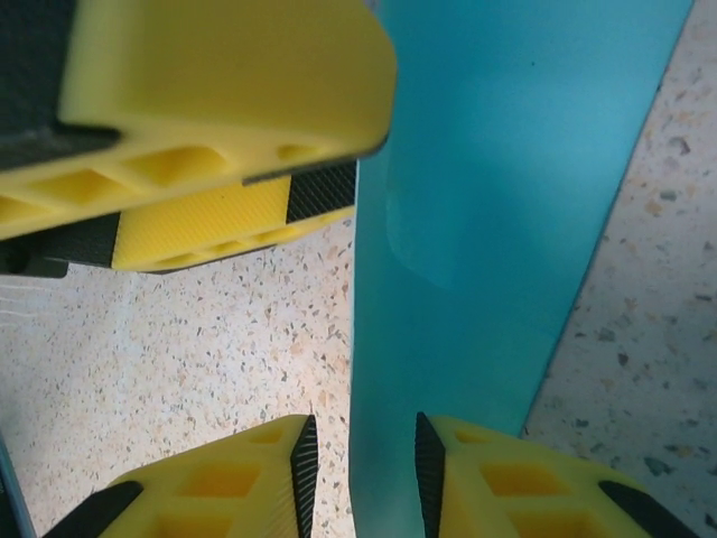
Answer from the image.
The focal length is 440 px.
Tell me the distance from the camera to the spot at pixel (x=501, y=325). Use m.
Estimated at 0.109 m.
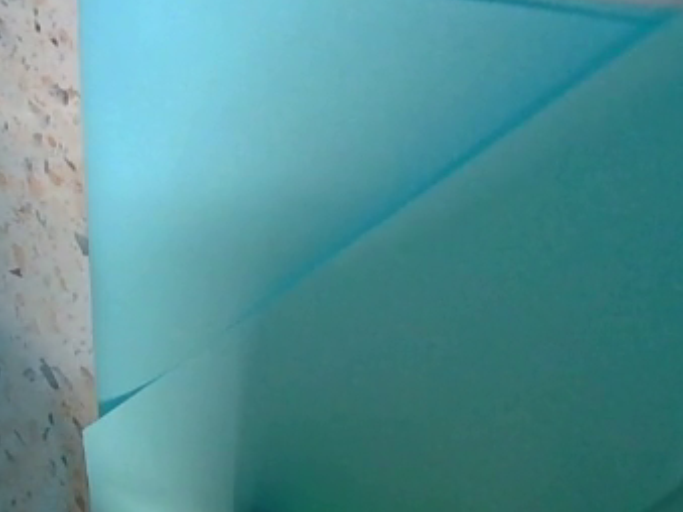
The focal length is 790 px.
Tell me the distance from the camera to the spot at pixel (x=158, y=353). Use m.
Estimated at 0.092 m.
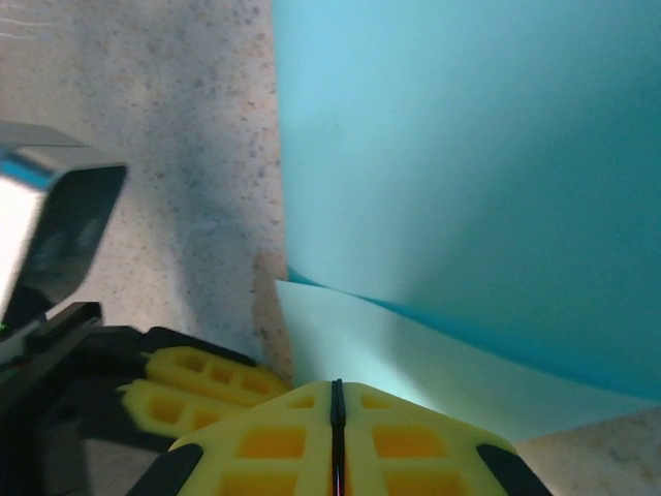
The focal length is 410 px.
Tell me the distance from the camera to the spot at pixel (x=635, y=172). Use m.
Estimated at 0.061 m.
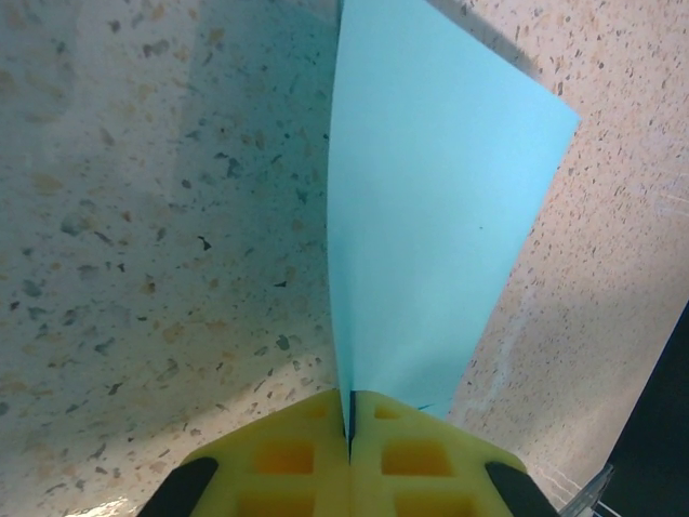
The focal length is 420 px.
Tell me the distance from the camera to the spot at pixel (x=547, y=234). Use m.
Estimated at 0.177 m.
